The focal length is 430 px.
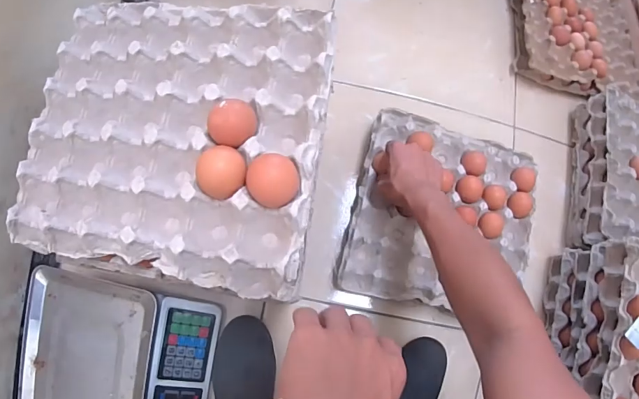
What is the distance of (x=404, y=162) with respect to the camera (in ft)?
1.870

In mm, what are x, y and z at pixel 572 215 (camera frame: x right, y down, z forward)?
(481, 17, 718)

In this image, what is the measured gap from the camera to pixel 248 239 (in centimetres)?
37.8

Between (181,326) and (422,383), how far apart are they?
391mm

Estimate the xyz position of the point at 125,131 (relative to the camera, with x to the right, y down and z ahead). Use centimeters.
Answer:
(-18.4, -6.9, 37.9)

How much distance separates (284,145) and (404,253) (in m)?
0.321

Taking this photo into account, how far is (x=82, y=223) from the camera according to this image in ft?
1.116

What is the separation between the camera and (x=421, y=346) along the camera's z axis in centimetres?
65.9

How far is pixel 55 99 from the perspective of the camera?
0.381m

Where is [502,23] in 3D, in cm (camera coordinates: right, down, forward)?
(41.3, -40.8, 85.4)

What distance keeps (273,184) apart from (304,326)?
0.133m

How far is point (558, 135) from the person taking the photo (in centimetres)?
79.4

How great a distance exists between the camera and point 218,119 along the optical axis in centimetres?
35.0

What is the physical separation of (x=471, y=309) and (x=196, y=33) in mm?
385

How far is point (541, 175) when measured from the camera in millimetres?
767

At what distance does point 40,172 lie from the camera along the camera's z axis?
1.199 feet
